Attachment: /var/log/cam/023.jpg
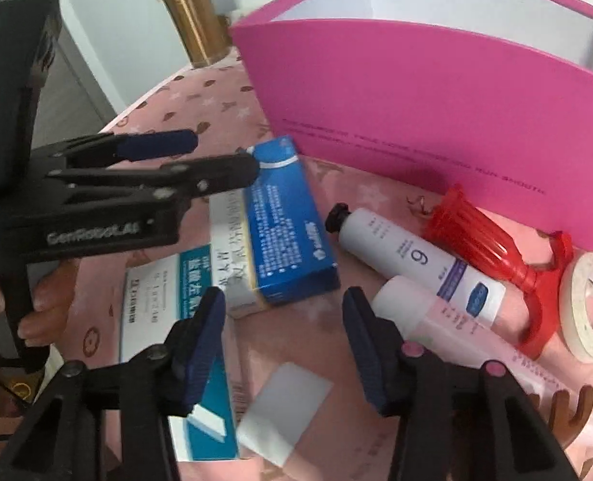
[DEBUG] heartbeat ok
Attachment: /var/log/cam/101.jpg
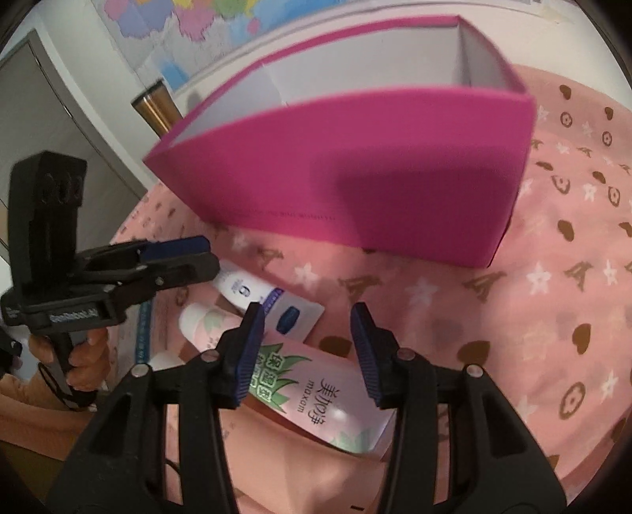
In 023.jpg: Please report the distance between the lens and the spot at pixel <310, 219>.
14.4 cm.
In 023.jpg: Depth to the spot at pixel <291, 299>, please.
14.3 cm.
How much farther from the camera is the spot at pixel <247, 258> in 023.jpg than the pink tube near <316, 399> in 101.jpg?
4.2 cm.
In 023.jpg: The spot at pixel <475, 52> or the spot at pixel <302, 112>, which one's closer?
The spot at pixel <475, 52>.
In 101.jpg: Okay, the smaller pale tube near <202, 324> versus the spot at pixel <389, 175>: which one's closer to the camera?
The spot at pixel <389, 175>.
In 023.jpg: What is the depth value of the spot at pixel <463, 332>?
9.7 cm.
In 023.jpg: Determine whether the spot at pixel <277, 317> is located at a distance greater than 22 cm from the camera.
No.
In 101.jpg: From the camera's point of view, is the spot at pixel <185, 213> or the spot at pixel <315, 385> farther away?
The spot at pixel <185, 213>.
